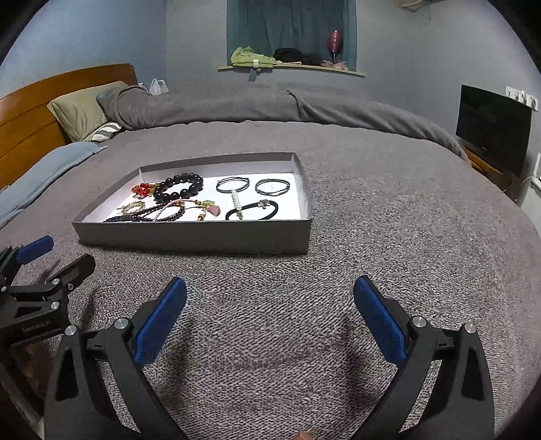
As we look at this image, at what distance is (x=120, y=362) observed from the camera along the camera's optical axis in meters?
0.042

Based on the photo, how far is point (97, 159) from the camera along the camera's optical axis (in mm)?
534

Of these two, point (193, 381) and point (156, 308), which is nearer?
point (156, 308)

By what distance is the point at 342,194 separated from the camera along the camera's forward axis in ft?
0.861

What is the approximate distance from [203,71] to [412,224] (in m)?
2.521

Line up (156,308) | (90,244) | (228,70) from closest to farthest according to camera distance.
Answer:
(156,308), (90,244), (228,70)

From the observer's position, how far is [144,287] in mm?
151

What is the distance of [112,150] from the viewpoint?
0.607 m

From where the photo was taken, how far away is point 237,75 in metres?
1.860

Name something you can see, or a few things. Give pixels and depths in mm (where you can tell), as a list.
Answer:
- black bead bracelet (179, 187)
- black hair tie (252, 210)
- shallow grey tray (189, 237): 174 mm

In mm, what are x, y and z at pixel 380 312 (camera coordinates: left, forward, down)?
(-51, 77, 41)

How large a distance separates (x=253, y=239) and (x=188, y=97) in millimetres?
1000

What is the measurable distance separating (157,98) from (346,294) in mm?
1325

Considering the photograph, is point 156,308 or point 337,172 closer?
point 156,308

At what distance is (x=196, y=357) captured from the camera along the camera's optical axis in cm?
11.1

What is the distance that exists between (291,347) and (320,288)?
0.164 feet

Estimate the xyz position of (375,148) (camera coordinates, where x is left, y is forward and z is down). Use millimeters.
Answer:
(-278, 459, -189)

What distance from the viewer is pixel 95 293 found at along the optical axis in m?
0.137
